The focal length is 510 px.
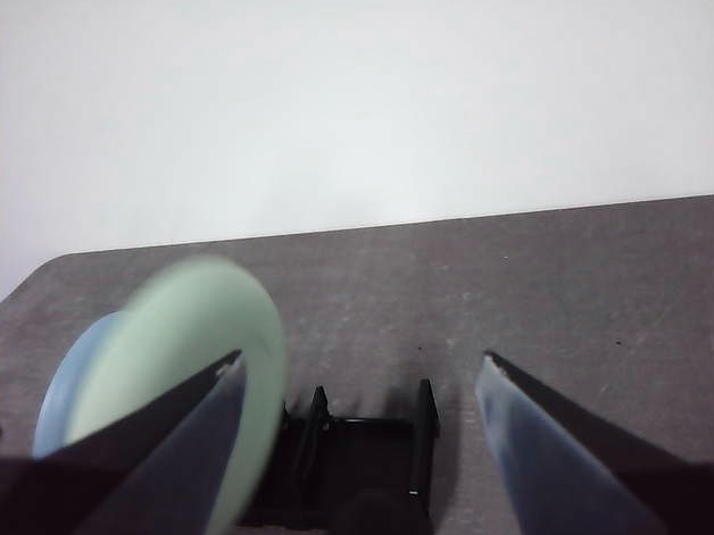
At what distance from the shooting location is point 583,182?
2.584 ft

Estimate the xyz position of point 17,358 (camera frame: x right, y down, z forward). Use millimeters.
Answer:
(-529, 142, 810)

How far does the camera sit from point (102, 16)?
30.44 inches

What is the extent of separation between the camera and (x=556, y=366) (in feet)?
1.887

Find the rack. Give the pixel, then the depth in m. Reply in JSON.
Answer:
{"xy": [366, 449], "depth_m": 0.540}

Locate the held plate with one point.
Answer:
[185,369]

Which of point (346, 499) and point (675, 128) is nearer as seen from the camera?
point (346, 499)

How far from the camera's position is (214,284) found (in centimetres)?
39.3

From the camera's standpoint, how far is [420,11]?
0.693m

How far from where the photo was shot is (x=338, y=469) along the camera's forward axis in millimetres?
529

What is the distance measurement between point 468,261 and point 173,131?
53.1 centimetres

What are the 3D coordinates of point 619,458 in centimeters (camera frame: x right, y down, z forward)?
(4.1, 3.0, 8.1)

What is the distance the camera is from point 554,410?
0.097 metres

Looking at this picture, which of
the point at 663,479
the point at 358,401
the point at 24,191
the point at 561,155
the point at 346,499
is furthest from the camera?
the point at 24,191

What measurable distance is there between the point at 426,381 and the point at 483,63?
0.464 metres

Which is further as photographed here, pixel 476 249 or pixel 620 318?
pixel 476 249

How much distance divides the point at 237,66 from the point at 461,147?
14.28 inches

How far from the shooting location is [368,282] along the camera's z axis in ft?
2.526

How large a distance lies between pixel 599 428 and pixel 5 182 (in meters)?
1.158
